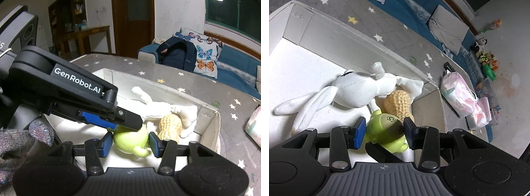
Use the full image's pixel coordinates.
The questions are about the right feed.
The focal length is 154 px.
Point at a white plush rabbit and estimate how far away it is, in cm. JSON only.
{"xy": [353, 91], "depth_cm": 17.7}
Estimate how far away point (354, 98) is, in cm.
18.0
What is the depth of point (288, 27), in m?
0.17
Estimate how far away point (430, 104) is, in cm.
27.5
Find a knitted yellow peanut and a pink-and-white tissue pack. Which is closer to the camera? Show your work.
Knitted yellow peanut: at (399, 101), depth ≈ 22.4 cm
Pink-and-white tissue pack: at (460, 95), depth ≈ 39.9 cm
Depths: 22.4 < 39.9
Answer: knitted yellow peanut
